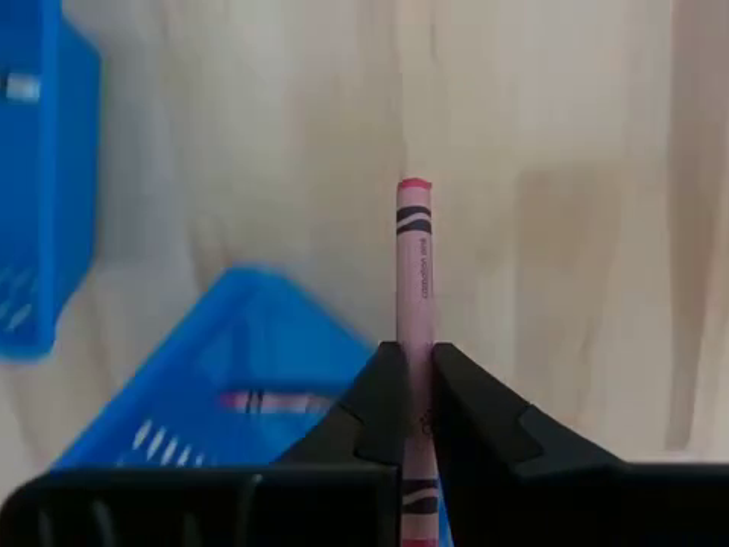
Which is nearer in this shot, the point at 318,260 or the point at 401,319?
the point at 401,319

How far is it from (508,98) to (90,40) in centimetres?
15.7

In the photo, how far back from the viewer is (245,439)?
0.725ft

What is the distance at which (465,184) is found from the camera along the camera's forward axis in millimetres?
200

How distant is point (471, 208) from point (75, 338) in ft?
0.574

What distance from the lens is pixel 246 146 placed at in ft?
0.632

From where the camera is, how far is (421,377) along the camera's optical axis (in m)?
0.099

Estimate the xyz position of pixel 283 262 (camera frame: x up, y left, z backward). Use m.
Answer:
(0.005, 0.033, -0.205)

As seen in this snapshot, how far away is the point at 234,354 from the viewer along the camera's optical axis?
0.212 meters

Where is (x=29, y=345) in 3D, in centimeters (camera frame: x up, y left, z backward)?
(-2.2, 10.1, -15.0)

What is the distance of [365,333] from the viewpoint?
0.215 meters

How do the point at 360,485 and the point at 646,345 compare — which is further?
the point at 646,345

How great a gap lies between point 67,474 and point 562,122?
203 millimetres

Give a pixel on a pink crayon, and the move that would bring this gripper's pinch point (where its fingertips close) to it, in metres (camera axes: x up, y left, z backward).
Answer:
[413, 274], offset (0.019, 0.002, -0.001)

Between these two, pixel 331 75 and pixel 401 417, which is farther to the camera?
pixel 331 75

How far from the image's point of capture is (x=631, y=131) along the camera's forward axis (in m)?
0.197

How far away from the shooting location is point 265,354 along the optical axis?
0.213m

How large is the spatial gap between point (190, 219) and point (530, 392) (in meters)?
0.168
